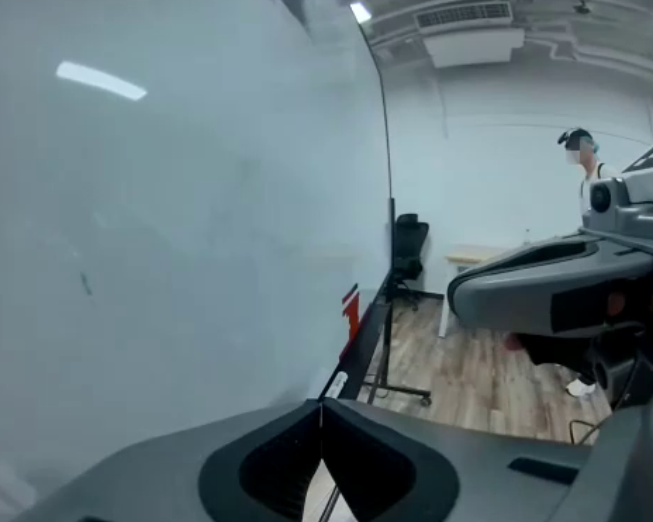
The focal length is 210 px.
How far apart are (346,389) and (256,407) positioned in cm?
18.1

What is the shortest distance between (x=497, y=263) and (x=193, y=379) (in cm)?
19.6

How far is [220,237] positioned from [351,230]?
11.11 inches

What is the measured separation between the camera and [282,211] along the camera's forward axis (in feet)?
0.617

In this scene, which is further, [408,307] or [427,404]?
[408,307]

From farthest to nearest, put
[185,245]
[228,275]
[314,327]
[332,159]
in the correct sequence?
[332,159]
[314,327]
[228,275]
[185,245]

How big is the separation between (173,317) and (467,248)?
2.487 m

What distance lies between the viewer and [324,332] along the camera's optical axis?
279 millimetres

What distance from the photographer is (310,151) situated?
0.235 meters

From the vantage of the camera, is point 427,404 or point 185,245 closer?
point 185,245

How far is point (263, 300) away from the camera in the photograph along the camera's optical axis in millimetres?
164

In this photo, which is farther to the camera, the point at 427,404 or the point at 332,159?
the point at 427,404

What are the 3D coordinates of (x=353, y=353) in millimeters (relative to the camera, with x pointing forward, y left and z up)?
(375, -54, -174)

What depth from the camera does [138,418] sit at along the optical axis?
64 mm

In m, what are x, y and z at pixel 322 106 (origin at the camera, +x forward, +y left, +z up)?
(0.268, 0.002, 0.215)

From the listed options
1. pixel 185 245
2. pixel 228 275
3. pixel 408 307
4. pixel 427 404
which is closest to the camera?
pixel 185 245

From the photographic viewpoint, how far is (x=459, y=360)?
142.2 centimetres

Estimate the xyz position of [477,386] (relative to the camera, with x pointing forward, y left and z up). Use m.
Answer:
(1.141, -1.064, -0.818)

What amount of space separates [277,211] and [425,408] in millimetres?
1410

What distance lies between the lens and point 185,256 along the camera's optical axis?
0.102 meters

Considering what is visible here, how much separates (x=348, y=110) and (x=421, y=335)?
1.945 meters

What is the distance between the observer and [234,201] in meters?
0.136

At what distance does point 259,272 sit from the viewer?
0.160 m
